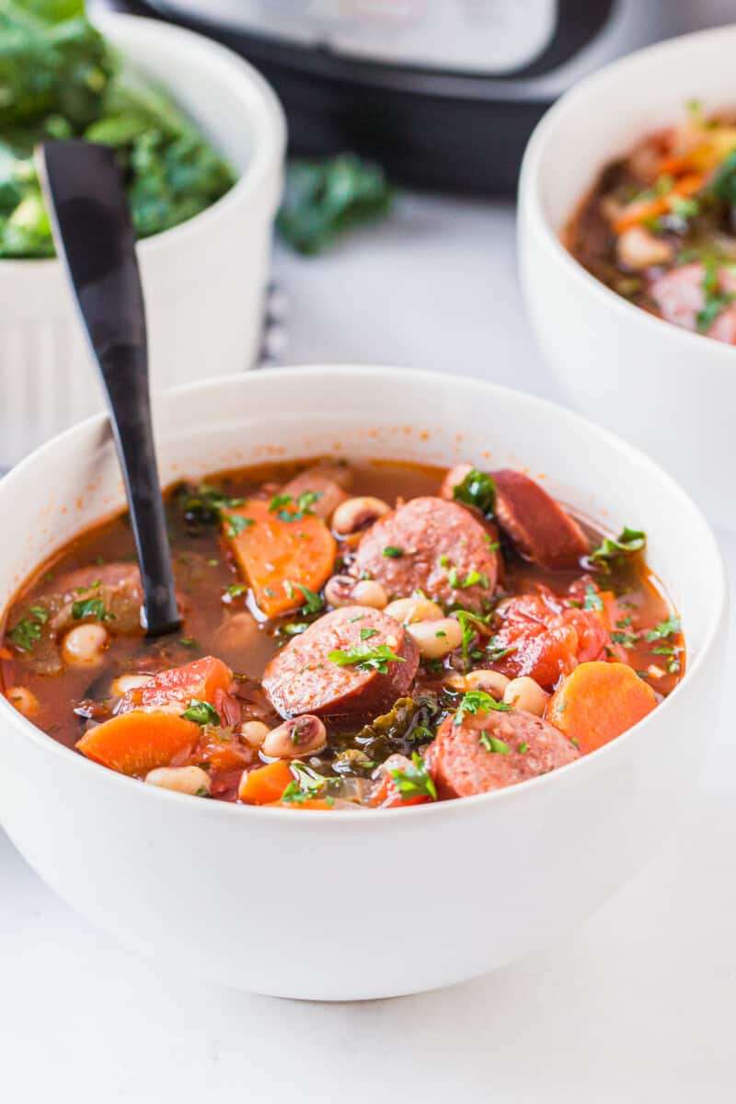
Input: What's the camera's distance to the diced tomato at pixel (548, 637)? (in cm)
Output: 47.8cm
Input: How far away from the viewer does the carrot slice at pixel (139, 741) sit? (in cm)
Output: 44.7cm
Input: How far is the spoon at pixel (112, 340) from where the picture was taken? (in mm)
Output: 513mm
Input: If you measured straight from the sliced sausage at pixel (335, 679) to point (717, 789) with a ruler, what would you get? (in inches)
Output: 4.3in
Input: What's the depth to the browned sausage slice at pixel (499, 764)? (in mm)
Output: 432mm
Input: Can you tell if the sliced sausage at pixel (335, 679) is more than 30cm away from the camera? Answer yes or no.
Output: yes
